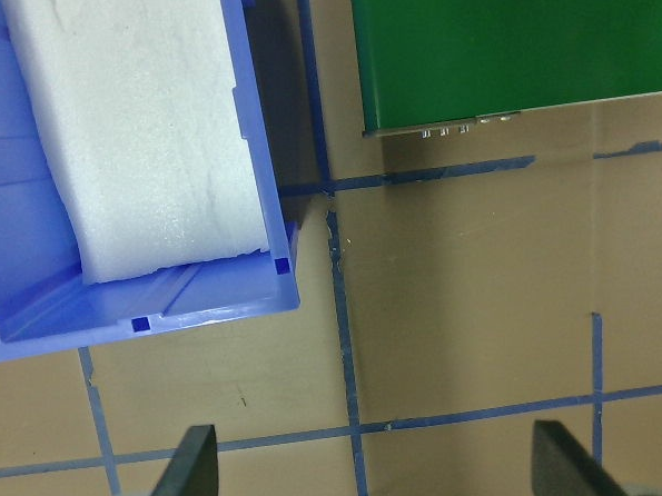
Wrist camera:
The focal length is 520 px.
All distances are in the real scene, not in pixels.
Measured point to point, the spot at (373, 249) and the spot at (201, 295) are seventeen centimetres apart.
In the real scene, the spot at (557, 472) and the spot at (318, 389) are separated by thirty-eight centimetres, point to point.
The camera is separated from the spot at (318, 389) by fifty centimetres.
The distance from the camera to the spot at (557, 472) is thirteen centimetres.
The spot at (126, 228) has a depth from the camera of forty-two centimetres.
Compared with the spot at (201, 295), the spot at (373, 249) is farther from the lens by eleven centimetres.
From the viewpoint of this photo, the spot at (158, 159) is forty-one centimetres away.
